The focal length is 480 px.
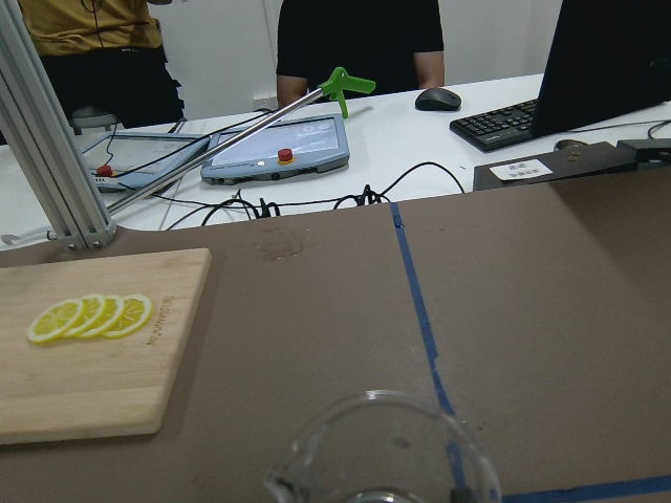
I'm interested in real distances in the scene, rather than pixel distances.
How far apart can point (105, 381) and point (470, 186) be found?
0.656 meters

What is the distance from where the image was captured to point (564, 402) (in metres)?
0.383

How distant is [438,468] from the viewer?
306 mm

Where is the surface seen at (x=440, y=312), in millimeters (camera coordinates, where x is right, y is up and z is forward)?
(102, -62, 476)

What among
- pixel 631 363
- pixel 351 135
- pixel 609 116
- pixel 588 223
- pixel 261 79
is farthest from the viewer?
pixel 261 79

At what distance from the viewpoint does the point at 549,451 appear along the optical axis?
1.160 feet

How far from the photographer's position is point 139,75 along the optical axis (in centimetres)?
140.7

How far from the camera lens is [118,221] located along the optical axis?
2.915 feet

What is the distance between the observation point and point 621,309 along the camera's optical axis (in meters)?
0.455

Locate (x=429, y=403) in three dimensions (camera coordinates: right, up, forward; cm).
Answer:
(7.5, -12.6, 39.5)

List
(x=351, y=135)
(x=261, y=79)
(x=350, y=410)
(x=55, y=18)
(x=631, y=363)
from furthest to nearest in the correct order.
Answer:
1. (x=261, y=79)
2. (x=55, y=18)
3. (x=351, y=135)
4. (x=631, y=363)
5. (x=350, y=410)

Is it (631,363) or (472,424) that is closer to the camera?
(472,424)

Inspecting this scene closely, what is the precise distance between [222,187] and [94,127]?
0.792 metres

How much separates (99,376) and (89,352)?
0.120 ft

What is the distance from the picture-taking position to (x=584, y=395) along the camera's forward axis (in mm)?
387

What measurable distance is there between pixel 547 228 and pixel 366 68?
990 millimetres

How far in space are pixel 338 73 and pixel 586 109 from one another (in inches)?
22.38

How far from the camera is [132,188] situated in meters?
0.937

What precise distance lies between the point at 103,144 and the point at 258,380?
2.954ft

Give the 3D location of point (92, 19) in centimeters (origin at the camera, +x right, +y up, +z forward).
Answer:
(-72.7, 68.8, 144.1)

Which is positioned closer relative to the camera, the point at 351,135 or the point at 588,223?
the point at 588,223

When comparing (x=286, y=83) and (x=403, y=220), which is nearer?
(x=403, y=220)

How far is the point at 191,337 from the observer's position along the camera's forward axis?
48.5cm
